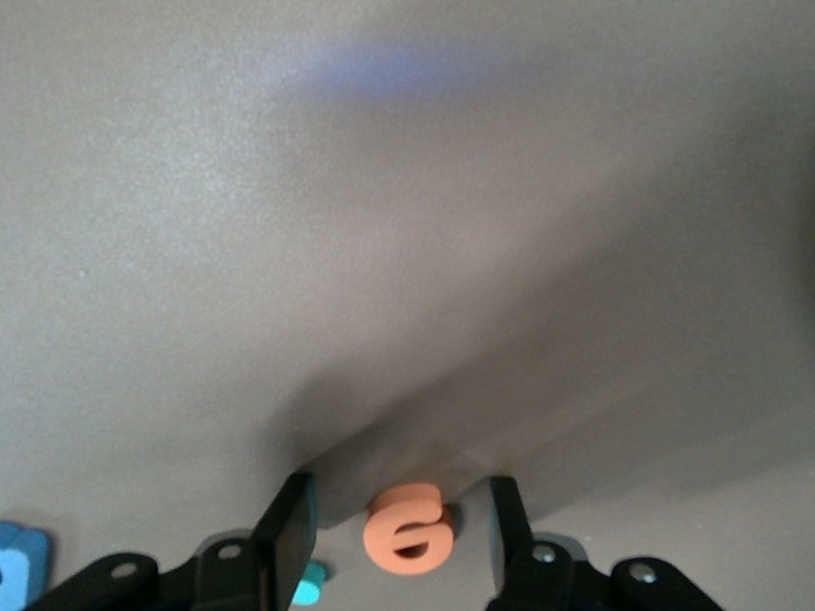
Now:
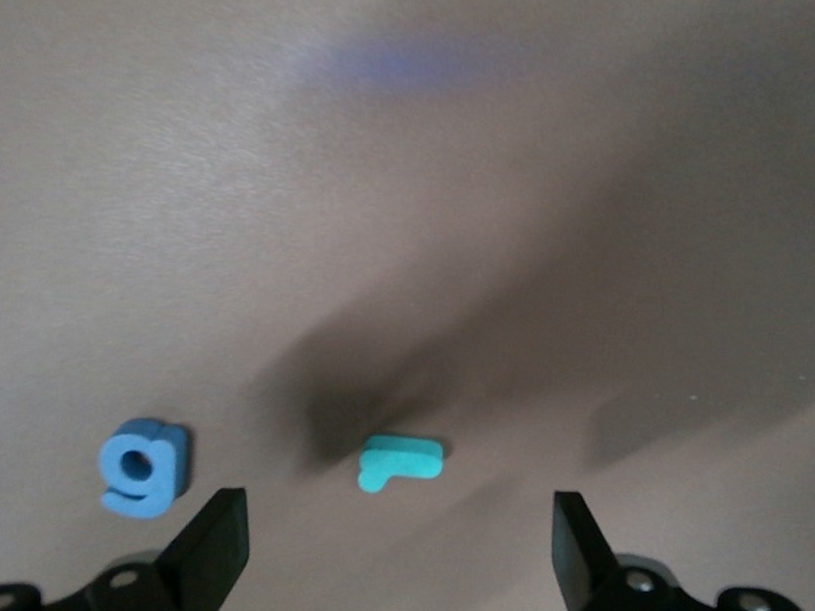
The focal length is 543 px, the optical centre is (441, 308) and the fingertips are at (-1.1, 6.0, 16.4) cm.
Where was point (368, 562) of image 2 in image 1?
out of view
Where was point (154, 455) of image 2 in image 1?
[3, 565]
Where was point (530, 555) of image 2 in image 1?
out of view
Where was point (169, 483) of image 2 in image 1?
[20, 594]
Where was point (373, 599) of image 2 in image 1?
out of view
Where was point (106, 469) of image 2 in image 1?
out of view
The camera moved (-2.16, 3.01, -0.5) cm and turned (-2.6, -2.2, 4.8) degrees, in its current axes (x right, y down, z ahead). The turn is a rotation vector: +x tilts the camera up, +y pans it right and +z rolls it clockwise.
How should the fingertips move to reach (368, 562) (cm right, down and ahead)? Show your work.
Same point in image 1: out of view, so can't triangulate
Depth ≈ 19.3 cm
Right of the camera = (x - centre x) * depth / focal length = (368 - 441) * 19.3 / 543 = -2.6 cm
Down from the camera = (y - centre y) * depth / focal length = (562 - 308) * 19.3 / 543 = 9.0 cm
Offset = (right, down, depth) - fingertips = (-2.6, 9.0, 19.3) - (-1.1, 6.0, 16.4) = (-1.5, 3.0, 2.9) cm
Between the fingers? no
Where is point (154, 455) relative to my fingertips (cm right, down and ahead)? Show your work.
Same point in image 1: (3, 565)
Lens distortion: small
With the camera's turn undone = (3, 565) rotated by (2.6, 2.2, -4.8) degrees = (66, 562)
Disparity in y = 562 - 455 = 107 px
Pixels from centre = 562 - 308 = 254 px
Depth = (focal length * move down - pixels from centre * move ahead) / disparity = (543 * 3.01 - 254 * (-0.5)) / 107 = (1634.43 - (-127)) / 107 = 1761.43 / 107 = 16.5 cm
Right of the camera = (x - centre x) * depth / focal length = (154 - 441) * 16.5 / 543 = -8.7 cm
Down from the camera = (y - centre y) * depth / focal length = (455 - 308) * 16.5 / 543 = 4.5 cm
Offset = (right, down, depth) - fingertips = (-8.7, 4.5, 16.5) - (-1.1, 6.0, 16.4) = (-7.6, -1.5, 0.1) cm
Between the fingers? no
